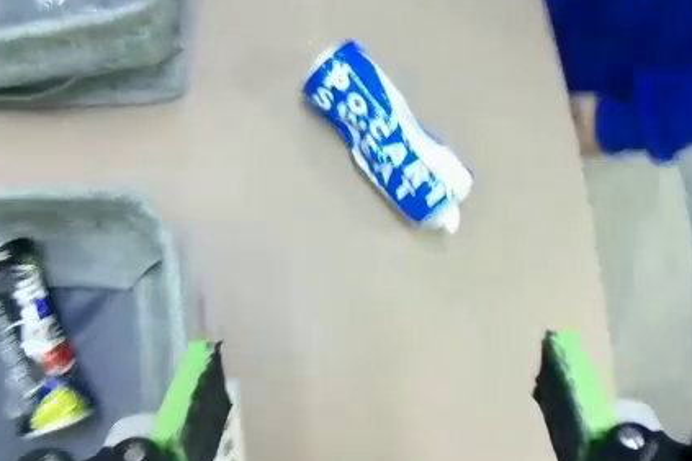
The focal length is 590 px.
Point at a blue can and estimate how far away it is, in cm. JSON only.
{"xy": [416, 172], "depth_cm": 37.3}
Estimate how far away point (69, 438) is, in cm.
30.2
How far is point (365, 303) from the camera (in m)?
0.38
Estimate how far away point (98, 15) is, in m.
0.28
